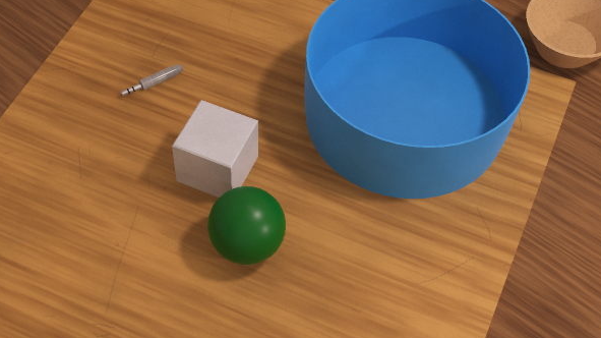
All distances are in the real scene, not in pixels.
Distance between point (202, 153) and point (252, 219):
0.054 m
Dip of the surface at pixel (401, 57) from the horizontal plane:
0 degrees
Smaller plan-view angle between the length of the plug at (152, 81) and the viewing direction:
54 degrees
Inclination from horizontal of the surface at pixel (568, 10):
61 degrees
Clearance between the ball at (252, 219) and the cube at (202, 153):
0.008 m
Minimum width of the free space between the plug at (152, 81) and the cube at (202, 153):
0.050 m
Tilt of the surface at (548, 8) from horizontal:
62 degrees
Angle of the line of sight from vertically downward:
35 degrees
